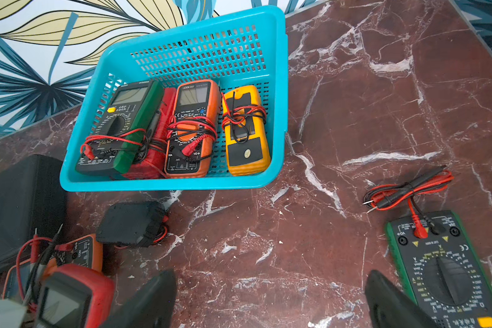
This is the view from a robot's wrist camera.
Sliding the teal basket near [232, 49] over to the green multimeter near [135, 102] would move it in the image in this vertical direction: down.
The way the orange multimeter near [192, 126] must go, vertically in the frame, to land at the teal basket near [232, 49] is up.
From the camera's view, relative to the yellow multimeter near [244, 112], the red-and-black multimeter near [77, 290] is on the left.
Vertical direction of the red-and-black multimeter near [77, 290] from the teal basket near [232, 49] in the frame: down
